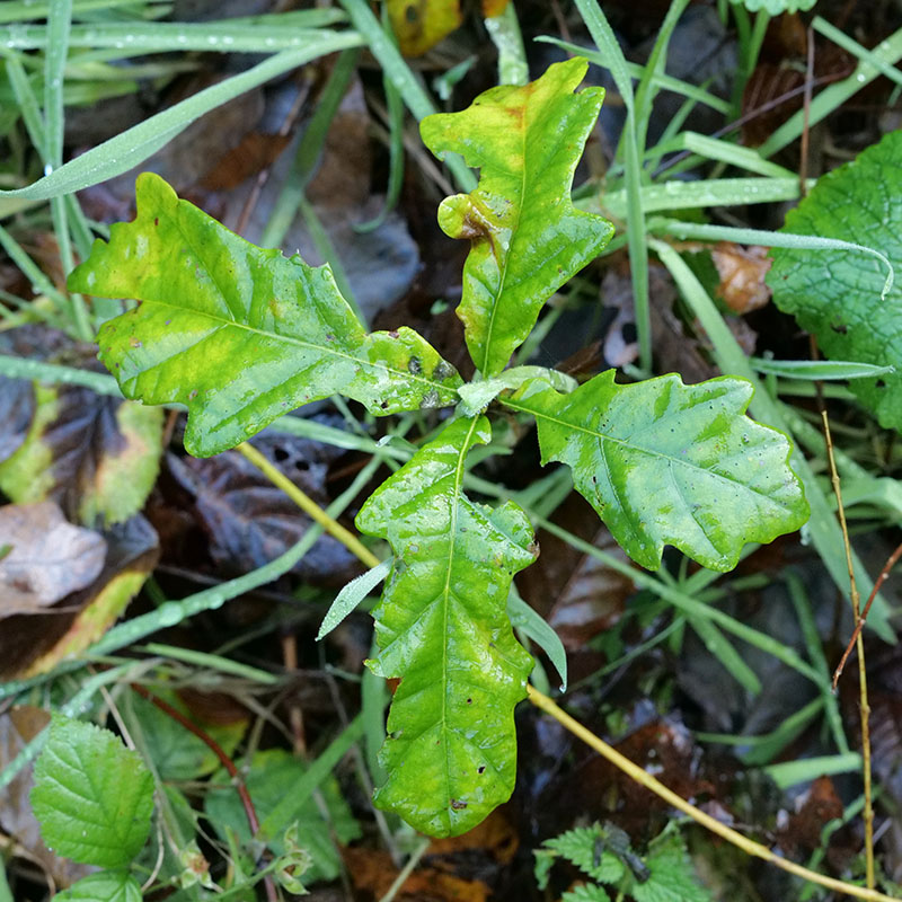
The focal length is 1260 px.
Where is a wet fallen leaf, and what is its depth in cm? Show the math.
Location: (264, 509)
Edges: (171, 454), (356, 565)
Size in pixels = √((356 - 171)² + (565 - 454)²) = 216 px
Real size ≈ 5.8 cm
Distance = focal length · real size / size in pixels = 1260 · 5.8 / 216 = 33.8 cm
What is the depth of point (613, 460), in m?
0.26
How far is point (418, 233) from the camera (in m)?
0.36
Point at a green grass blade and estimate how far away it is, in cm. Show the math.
Location: (774, 416)
Edges: (655, 240), (889, 639)
Size in pixels = √((889 - 655)² + (639 - 240)²) = 463 px
Real size ≈ 11.6 cm
Distance = focal length · real size / size in pixels = 1260 · 11.6 / 463 = 31.6 cm
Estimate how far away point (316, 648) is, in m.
0.36
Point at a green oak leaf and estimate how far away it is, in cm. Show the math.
Location: (448, 637)
Edges: (448, 427), (451, 833)
Size in pixels = √((451 - 448)² + (833 - 427)²) = 406 px
Real size ≈ 8.2 cm
Distance = focal length · real size / size in pixels = 1260 · 8.2 / 406 = 25.4 cm
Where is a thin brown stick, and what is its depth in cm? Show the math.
Location: (861, 674)
Edges: (824, 410), (875, 884)
Size in pixels = √((875 - 824)² + (884 - 410)²) = 477 px
Real size ≈ 12.0 cm
Distance = focal length · real size / size in pixels = 1260 · 12.0 / 477 = 31.7 cm
